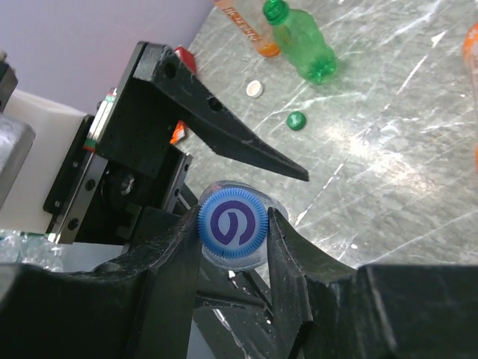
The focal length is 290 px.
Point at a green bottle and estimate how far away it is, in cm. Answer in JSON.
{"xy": [297, 35], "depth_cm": 38.3}
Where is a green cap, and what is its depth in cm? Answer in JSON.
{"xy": [296, 121], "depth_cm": 47.3}
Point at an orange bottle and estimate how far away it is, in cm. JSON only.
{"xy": [244, 13], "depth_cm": 44.6}
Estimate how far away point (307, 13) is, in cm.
38.5
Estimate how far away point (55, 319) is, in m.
0.04
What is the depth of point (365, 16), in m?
0.45
